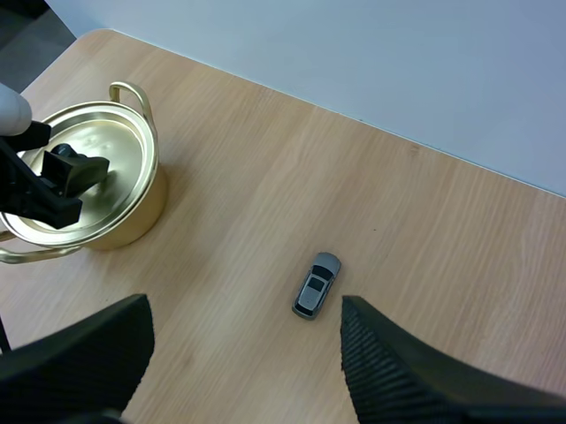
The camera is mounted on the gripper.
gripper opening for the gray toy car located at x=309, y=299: 0.024 metres
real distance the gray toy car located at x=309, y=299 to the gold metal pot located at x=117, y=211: 0.201 metres
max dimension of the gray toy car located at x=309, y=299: 0.066 metres
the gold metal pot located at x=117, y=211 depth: 0.325 metres
